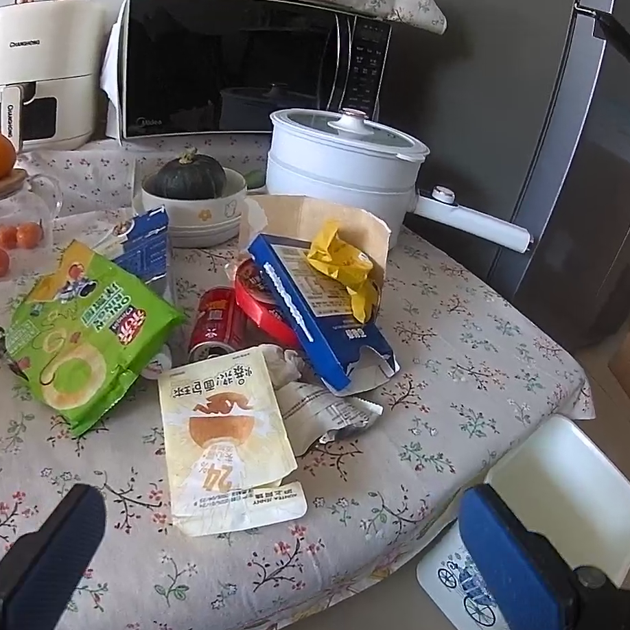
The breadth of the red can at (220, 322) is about 4 cm.
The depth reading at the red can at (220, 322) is 37 cm.
